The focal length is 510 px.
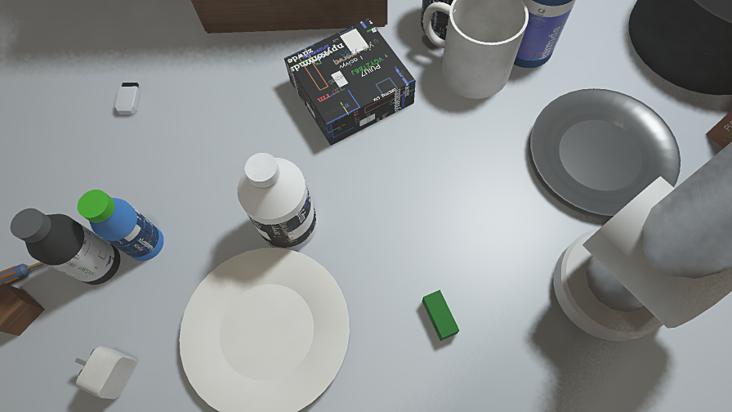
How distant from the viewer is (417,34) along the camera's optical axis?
71.1 cm

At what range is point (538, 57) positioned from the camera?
0.663 meters

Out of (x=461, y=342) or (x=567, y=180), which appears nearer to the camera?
(x=461, y=342)

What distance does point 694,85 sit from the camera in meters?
0.648

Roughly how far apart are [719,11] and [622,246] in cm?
48.9

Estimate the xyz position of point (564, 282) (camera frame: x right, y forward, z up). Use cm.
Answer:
(20.6, 53.4, -8.0)

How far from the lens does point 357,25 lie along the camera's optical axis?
2.161ft

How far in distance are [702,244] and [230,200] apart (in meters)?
0.479

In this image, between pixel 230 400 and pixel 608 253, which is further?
pixel 230 400

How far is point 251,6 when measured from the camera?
681mm

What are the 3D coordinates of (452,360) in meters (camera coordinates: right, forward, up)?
(0.091, 0.539, -0.162)

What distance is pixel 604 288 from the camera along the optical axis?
1.643 ft

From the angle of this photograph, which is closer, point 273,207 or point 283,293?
point 273,207

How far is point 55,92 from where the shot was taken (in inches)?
27.42

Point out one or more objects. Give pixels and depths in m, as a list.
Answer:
- charger (105,373): 0.505 m
- plug (127,98): 0.671 m
- bottle (66,245): 0.505 m
- plate (265,333): 0.554 m

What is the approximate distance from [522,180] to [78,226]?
1.618 feet

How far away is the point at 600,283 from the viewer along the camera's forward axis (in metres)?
0.503

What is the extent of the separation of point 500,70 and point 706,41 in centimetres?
23.2
